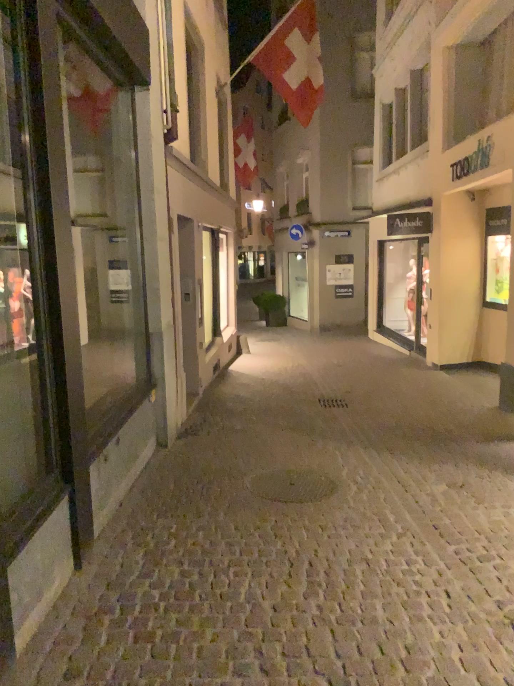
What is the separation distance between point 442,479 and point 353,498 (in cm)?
79

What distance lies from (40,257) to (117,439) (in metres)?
1.69

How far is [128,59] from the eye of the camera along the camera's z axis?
418cm

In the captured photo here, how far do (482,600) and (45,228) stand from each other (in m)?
2.76

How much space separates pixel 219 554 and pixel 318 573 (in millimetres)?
573

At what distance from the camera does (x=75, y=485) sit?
2.97 m

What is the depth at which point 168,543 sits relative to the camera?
334 cm

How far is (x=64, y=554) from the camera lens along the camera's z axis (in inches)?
115

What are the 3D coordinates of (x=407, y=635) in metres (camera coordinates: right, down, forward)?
(0.65, 1.29, 2.47)

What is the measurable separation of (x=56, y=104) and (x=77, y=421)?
5.14 feet

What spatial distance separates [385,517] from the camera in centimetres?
373

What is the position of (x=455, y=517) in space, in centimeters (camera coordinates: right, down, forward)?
(128, 117, 369)

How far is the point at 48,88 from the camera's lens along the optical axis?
2.73 metres

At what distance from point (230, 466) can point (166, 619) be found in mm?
2180

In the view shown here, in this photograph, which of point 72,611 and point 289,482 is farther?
point 289,482

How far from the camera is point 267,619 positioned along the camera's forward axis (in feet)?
8.48

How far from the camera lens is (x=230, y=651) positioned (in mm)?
2363

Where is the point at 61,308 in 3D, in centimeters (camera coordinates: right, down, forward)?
(-97, -14, 284)

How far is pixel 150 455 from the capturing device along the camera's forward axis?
4.94 meters
